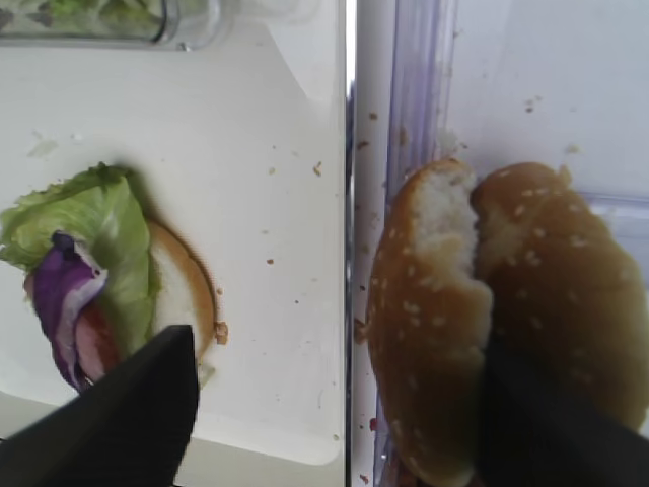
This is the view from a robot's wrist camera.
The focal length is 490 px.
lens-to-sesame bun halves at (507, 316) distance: 0.11 m
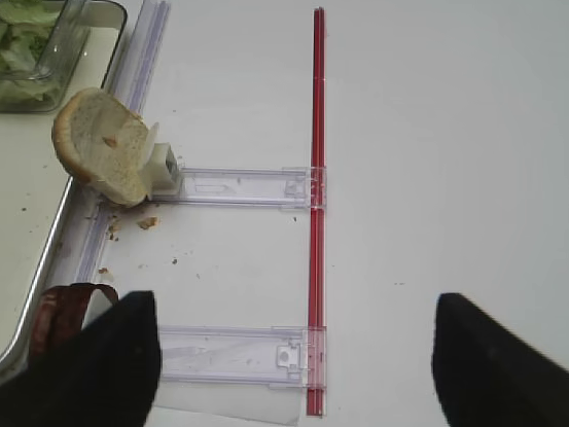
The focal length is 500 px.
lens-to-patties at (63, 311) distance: 0.29 m
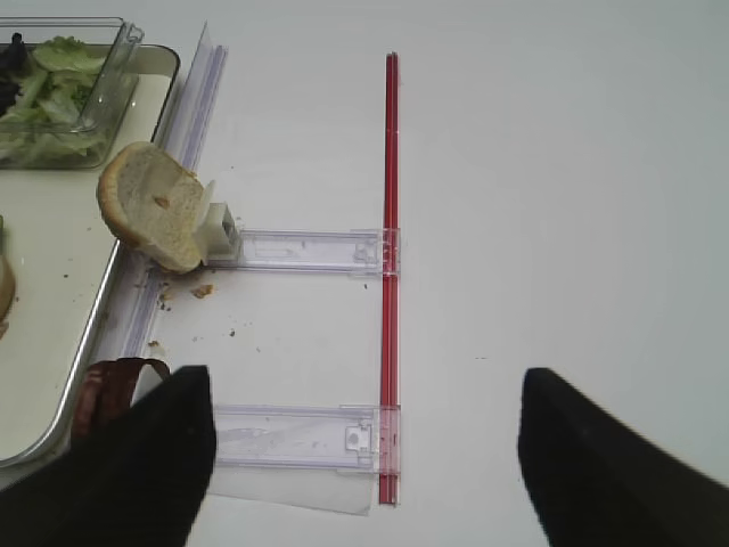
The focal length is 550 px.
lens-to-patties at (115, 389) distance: 0.29 m
